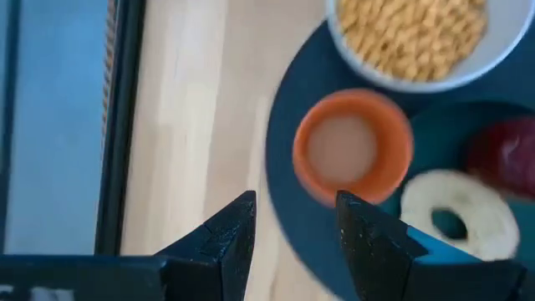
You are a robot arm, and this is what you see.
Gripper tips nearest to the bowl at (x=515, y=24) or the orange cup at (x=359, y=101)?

the orange cup

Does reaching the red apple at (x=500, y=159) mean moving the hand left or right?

right

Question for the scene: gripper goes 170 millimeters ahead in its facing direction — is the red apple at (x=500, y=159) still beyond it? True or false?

false

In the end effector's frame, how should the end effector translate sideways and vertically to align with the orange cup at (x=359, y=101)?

54 millimeters right, then 24 millimeters up

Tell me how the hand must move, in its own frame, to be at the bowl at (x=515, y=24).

177 millimeters right, then 78 millimeters up, then 131 millimeters forward

